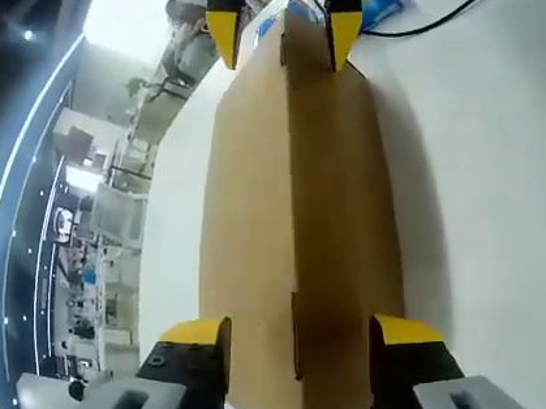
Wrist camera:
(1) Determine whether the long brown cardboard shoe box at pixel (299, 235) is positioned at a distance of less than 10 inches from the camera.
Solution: yes
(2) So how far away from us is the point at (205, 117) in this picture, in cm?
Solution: 65.9 centimeters
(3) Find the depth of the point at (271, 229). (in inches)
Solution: 5.6 inches
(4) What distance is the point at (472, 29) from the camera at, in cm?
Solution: 16.4 centimeters
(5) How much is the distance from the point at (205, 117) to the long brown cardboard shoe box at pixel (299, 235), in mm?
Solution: 607 millimeters
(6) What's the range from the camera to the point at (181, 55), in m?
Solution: 2.933 meters
